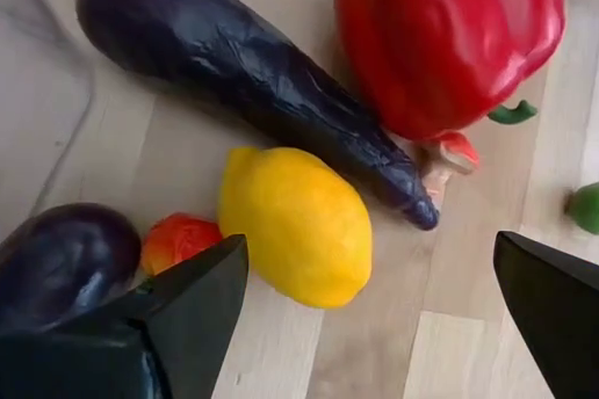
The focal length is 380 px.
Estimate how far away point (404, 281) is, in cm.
18.7
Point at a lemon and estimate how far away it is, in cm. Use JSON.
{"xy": [296, 224], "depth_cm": 13.0}
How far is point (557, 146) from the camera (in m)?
0.21
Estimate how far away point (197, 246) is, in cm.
13.8
